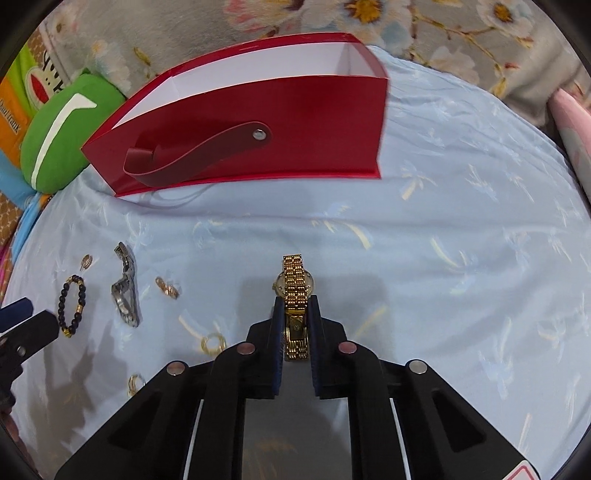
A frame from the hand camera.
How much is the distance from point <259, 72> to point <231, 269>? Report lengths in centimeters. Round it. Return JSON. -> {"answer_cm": 34}
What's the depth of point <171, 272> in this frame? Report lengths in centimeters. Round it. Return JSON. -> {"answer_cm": 15}
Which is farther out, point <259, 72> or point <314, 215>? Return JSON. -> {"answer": "point <259, 72>"}
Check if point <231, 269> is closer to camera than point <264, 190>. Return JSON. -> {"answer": true}
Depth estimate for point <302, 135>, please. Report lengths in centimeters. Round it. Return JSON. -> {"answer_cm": 16}
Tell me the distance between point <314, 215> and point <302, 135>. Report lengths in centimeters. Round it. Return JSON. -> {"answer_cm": 6}
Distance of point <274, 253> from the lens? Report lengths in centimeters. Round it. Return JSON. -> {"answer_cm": 15}
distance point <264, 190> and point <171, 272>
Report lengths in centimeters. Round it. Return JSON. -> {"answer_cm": 10}
